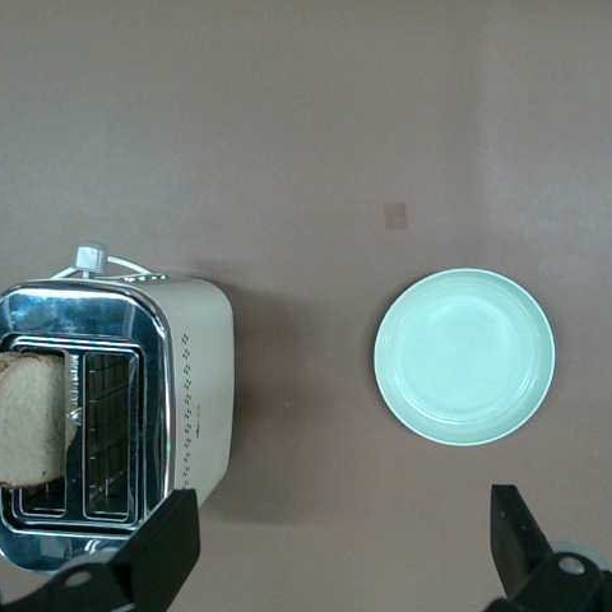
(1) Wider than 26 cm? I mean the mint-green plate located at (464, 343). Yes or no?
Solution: no
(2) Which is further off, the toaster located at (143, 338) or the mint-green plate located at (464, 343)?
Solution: the mint-green plate
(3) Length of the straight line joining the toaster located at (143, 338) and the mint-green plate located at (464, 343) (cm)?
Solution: 33.0 cm
